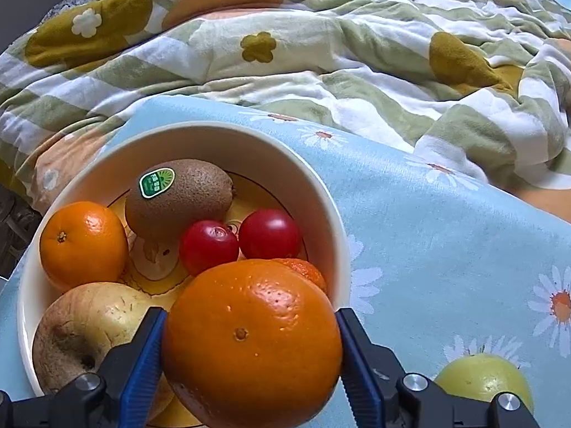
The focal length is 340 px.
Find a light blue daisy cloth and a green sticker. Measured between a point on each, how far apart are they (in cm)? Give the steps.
Light blue daisy cloth: at (458, 267), depth ≈ 16.4 cm
Green sticker: at (156, 182), depth ≈ 18.2 cm
Difference in the image plane ≈ 17.5 cm
Depth difference = 18.2 − 16.4 = 1.8 cm
Straight-line distance = √(difference in the image plane² + depth difference²) = √(17.5² + 1.8²) = 17.6 cm
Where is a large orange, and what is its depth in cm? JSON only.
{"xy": [251, 352], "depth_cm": 8.4}
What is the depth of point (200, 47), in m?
0.57
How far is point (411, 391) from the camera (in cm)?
6.9
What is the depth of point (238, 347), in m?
0.09
